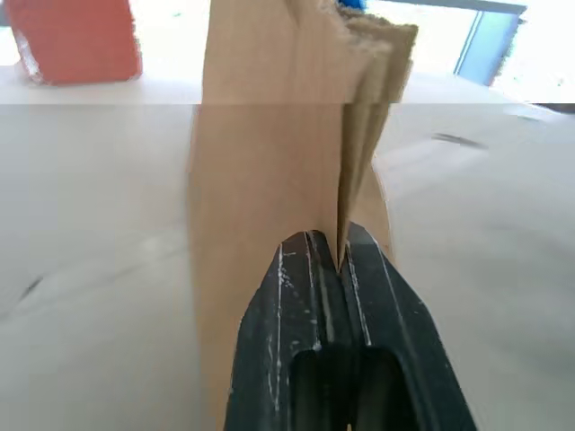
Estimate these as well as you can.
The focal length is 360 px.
| pixel 115,53 camera depth | 15.4 inches |
| distance from pixel 115,53 to pixel 378,289 | 16.9 inches |
| pixel 340,310-to-pixel 174,276 depth gap | 4.7 inches |
| pixel 42,287 camera depth | 6.7 inches |
| camera distance difference pixel 20,284 vs pixel 410,308 | 4.2 inches |
